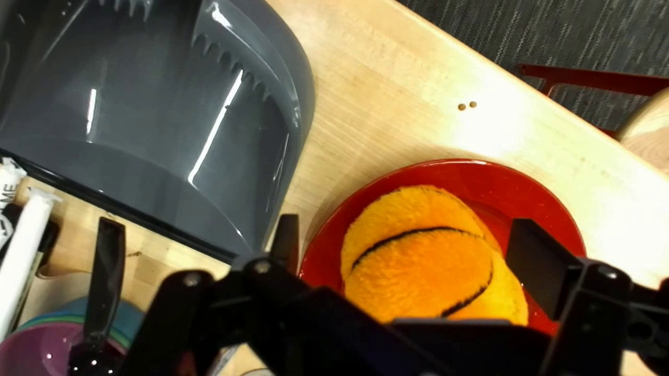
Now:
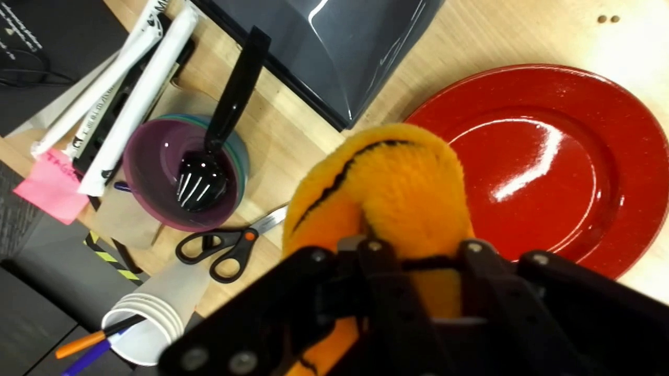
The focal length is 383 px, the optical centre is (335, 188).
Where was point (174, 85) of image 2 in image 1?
[42, 278]
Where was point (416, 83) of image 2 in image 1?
[310, 203]
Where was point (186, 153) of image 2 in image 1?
[72, 353]
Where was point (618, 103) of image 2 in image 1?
[504, 179]
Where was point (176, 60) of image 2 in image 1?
[38, 250]
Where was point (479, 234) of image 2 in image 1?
hidden
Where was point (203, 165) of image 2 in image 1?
[93, 362]
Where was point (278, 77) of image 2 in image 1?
[163, 234]
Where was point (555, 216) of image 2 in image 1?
hidden
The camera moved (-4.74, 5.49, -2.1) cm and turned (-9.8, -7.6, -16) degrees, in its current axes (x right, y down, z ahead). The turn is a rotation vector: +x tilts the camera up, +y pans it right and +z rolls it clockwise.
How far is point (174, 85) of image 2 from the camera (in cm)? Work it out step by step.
In image 1: (42, 278)
Lens distortion: small
With the camera's turn undone = (42, 278) rotated by (9.8, 7.6, 16) degrees = (114, 138)
Shift in x = 114 - 174 = -60 px
Pixels from centre = 114 - 335 = -221 px
Depth = (focal length * move right - pixels from centre * move ahead) / shift = (383 * (-4.74) - (-221) * (-2.1)) / (-60) = (-1815.42 - 464.1) / (-60) = -2279.52 / (-60) = 38.0 cm
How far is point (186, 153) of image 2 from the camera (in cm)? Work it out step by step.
In image 1: (72, 353)
Lens distortion: small
With the camera's turn undone = (72, 353) rotated by (9.8, 7.6, 16) degrees = (127, 209)
Shift in x = 127 - 186 = -59 px
Pixels from centre = 127 - 335 = -208 px
Depth = (focal length * move right - pixels from centre * move ahead) / shift = (383 * (-4.74) - (-208) * (-2.1)) / (-59) = (-1815.42 - 436.8) / (-59) = -2252.22 / (-59) = 38.2 cm
